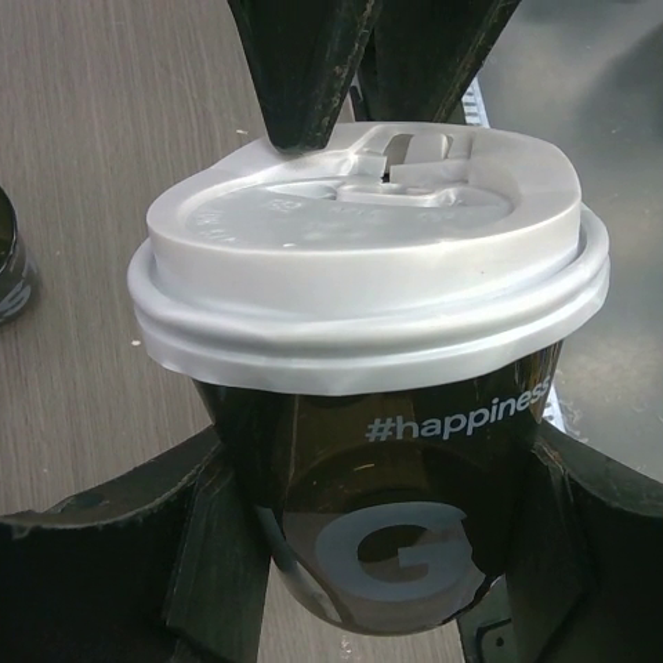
Which way to the white lid @ [290, 275] from the tool tip, left or right? -> Pretty sure it's left.
How big is the sideways gap from the hand to the lidless black cup @ [2, 279], and which way, in meters? -> Best guess: 0.203m left.
Along the tool's pointing axis, how far past the tip is the lidless black cup @ [2, 279], in meters? -> Roughly 0.122m ahead of the tips.
